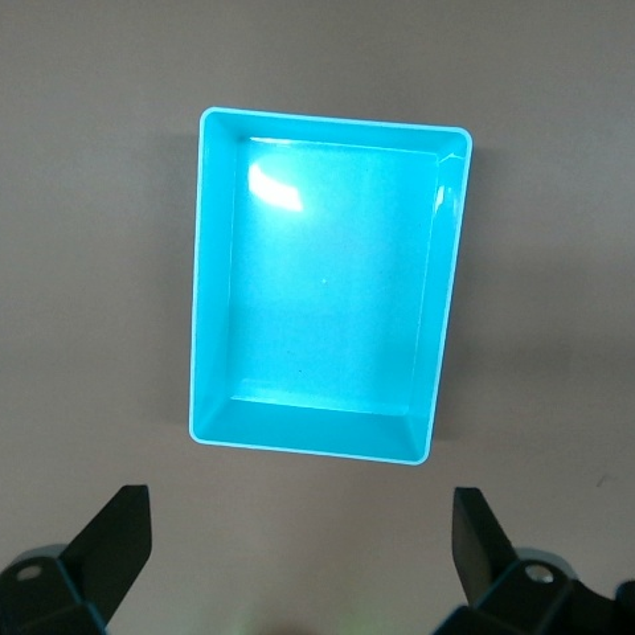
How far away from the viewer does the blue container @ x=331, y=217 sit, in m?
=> That's 0.561 m.
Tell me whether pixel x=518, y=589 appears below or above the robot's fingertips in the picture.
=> In the picture, pixel x=518, y=589 is below the robot's fingertips.
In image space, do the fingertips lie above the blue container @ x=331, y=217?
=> No.
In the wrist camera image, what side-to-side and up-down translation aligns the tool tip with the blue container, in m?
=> Shift 0.007 m to the right and 0.142 m up.
